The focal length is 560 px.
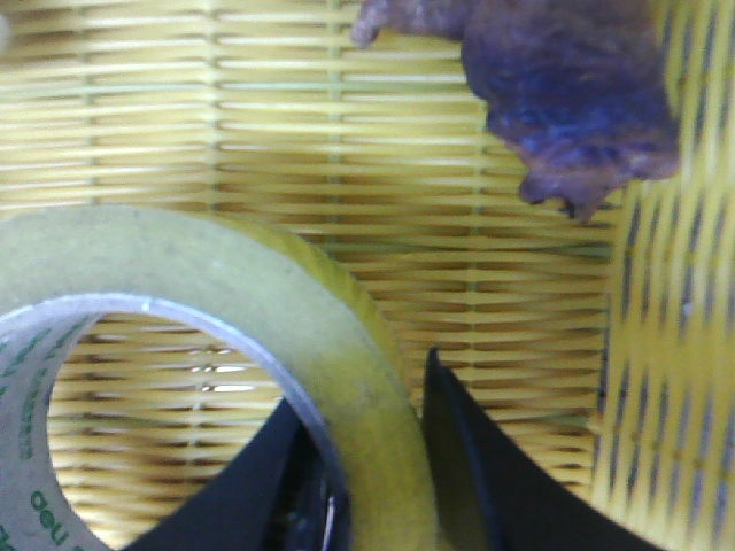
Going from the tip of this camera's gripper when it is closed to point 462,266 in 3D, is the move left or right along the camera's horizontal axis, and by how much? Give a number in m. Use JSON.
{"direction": "right", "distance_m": 0.024}

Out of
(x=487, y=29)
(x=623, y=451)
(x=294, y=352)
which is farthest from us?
(x=623, y=451)

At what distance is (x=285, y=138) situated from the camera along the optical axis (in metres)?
0.154

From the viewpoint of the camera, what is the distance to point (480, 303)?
15.6cm

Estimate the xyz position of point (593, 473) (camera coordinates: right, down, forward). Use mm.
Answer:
(63, 58, 157)

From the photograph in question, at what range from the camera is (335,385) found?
9.5 cm

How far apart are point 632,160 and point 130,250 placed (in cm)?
10.5

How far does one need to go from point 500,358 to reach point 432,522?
6.7 centimetres

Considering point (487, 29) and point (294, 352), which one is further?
point (487, 29)

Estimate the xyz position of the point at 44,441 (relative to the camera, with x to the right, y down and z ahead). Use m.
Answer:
(-0.077, 0.043, 0.137)

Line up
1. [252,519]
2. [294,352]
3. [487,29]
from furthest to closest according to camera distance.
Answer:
[487,29] > [294,352] > [252,519]

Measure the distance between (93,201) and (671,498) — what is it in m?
0.167

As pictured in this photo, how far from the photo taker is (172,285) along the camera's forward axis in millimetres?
93

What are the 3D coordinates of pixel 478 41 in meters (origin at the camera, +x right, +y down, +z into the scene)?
(0.025, -0.049, 0.126)

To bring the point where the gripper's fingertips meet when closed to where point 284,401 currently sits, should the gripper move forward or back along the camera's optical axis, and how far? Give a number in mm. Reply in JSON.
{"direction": "back", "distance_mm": 17}

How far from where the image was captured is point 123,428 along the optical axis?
0.164 meters

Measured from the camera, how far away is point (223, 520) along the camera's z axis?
6.7 centimetres

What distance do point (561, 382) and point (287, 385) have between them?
94 millimetres

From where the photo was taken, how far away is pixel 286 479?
0.077 metres

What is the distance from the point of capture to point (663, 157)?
129mm

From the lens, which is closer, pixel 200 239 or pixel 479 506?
pixel 479 506

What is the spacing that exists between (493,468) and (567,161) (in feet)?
0.248

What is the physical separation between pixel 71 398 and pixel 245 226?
0.321ft

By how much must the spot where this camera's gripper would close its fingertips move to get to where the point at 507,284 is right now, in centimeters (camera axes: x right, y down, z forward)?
(3.6, -2.6, 3.9)

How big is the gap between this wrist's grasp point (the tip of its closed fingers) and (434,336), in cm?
4.6

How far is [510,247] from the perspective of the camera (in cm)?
15.5

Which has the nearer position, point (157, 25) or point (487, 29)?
point (487, 29)
